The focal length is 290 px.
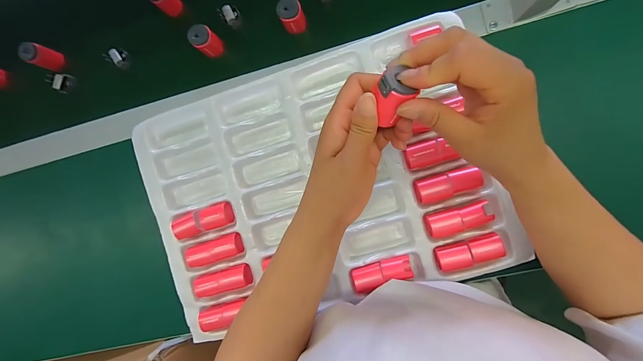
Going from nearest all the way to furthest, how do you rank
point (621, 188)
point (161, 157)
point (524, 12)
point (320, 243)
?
1. point (320, 243)
2. point (524, 12)
3. point (161, 157)
4. point (621, 188)

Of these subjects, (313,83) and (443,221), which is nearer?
(443,221)

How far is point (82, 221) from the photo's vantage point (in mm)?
501

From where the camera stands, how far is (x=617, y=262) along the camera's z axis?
10.41 inches

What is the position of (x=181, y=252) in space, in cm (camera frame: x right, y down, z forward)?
(-19.2, 10.0, 40.8)

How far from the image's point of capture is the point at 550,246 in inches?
11.34

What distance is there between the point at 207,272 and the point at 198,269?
2.1 centimetres

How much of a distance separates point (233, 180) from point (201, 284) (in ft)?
0.475

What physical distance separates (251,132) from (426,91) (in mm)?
234

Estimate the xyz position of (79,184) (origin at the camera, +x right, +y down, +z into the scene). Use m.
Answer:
(-0.380, 0.006, 0.470)

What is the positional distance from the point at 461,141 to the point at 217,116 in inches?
12.38

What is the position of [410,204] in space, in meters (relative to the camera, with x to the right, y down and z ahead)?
(0.111, 0.030, 0.362)

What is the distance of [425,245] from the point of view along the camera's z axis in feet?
1.182

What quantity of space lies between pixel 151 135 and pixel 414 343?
16.26 inches

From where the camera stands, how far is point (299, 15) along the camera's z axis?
38.3 centimetres

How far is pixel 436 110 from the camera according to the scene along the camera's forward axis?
0.210 metres

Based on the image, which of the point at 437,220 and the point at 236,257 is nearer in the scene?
the point at 437,220

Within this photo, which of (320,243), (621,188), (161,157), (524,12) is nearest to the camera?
(320,243)

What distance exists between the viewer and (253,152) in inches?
15.56

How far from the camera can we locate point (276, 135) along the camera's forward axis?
39.7 centimetres

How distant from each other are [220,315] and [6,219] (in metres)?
0.405

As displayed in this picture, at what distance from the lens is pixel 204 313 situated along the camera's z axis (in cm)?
39.8

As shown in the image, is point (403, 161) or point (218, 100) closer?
point (403, 161)
